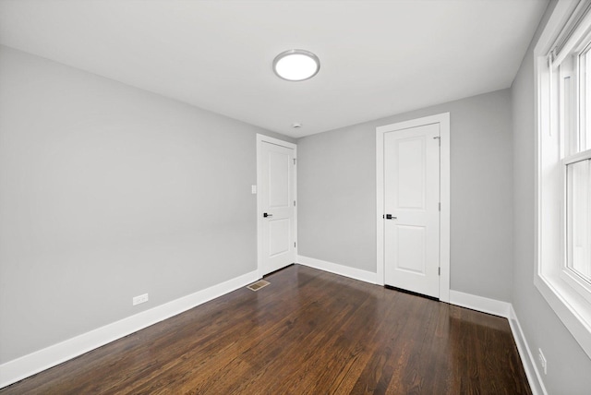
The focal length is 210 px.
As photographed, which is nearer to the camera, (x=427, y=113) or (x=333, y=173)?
(x=427, y=113)

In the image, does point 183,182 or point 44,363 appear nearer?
point 44,363

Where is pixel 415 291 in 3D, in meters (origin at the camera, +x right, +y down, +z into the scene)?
(1.56, 1.22, 2.78)

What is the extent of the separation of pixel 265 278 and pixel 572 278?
3.09 meters

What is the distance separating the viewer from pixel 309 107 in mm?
2672

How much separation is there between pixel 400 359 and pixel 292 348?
0.87m

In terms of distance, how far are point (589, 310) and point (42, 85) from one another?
11.9 ft

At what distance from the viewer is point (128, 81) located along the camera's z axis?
2.04 meters

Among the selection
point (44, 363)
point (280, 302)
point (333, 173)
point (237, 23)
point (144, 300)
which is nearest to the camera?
point (237, 23)

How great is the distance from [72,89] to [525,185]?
377 centimetres

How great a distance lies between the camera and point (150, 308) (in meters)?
2.21

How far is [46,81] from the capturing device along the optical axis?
1.67 m

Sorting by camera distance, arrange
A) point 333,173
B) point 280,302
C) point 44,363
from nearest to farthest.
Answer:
point 44,363, point 280,302, point 333,173

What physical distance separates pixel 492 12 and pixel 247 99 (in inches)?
81.5

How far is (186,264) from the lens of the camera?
2514 mm

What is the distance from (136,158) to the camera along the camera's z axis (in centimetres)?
213

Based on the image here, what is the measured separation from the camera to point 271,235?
3.63 meters

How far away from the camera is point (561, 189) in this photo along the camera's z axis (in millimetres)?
1259

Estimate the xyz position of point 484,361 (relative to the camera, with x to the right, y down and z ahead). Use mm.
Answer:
(1459, 1266, 1650)

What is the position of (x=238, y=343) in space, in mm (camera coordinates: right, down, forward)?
(-508, 1310, 1912)

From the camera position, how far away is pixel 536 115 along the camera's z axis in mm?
1409

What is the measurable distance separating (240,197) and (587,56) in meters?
3.14

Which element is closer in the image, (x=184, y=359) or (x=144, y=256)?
(x=184, y=359)
